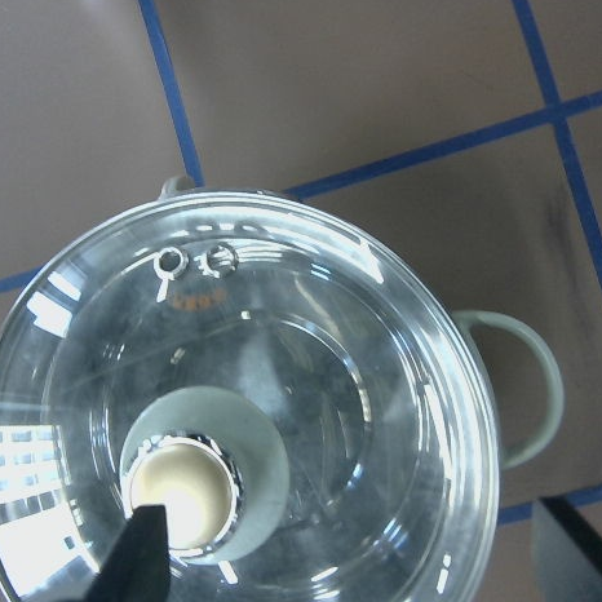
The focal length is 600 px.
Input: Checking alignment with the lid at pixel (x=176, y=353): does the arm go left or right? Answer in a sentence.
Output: Relative to the end effector, the lid falls on the left.
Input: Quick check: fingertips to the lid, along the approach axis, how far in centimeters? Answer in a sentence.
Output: To be level with the lid, the gripper must still advance 17.9 cm.
